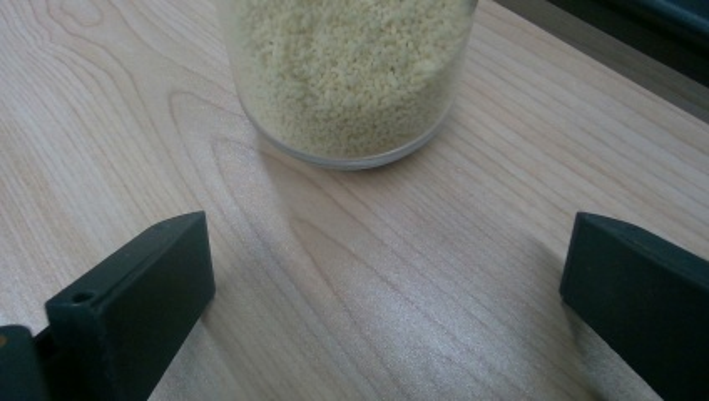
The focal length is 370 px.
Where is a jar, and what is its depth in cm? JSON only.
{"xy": [348, 64], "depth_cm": 8.9}
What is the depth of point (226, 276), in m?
0.11
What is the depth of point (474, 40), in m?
0.15
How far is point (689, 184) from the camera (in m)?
0.12
